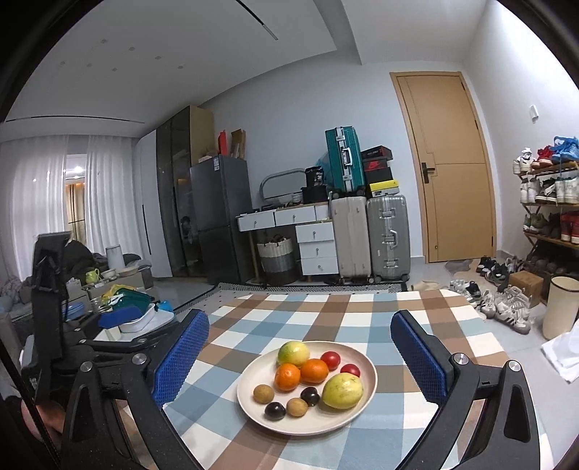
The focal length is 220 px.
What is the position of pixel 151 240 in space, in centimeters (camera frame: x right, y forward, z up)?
(-235.4, 294.8, 16.2)

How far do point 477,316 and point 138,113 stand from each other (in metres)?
3.82

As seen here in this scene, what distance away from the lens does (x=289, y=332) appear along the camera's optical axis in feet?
1.52

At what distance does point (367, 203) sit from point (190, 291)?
2.15 m

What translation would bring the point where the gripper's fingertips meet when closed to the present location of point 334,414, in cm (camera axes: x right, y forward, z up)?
(4.2, 9.3, -17.0)

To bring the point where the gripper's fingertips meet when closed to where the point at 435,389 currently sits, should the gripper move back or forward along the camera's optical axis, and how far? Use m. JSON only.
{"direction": "back", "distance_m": 0.071}

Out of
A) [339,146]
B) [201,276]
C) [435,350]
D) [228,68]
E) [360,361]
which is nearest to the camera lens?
[435,350]

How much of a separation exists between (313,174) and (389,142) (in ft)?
3.06

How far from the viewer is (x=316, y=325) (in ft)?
1.58

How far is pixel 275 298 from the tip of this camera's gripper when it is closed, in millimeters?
570

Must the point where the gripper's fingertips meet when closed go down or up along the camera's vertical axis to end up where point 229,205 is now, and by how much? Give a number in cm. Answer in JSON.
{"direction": "up", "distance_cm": 51.3}

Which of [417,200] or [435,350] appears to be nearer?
[435,350]

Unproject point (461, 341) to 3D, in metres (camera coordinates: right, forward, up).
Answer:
(0.291, 0.300, -0.164)

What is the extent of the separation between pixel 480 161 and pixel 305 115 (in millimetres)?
2062

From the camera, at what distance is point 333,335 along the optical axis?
0.43 m

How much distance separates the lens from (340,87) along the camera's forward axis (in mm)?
2010

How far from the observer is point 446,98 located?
63.77 inches

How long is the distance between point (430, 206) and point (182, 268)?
326.2 cm

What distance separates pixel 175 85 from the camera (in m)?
1.87

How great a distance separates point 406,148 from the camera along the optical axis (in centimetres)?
195.4

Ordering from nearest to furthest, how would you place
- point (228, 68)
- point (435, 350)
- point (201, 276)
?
point (435, 350) → point (228, 68) → point (201, 276)

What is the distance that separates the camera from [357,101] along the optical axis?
1.99m

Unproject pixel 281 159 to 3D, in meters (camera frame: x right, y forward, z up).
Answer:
(-0.222, 2.443, 1.060)

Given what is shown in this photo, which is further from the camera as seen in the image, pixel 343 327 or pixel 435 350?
pixel 343 327

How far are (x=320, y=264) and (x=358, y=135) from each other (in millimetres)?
1429

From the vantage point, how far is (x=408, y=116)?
1851 mm

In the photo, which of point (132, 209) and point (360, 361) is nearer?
point (360, 361)
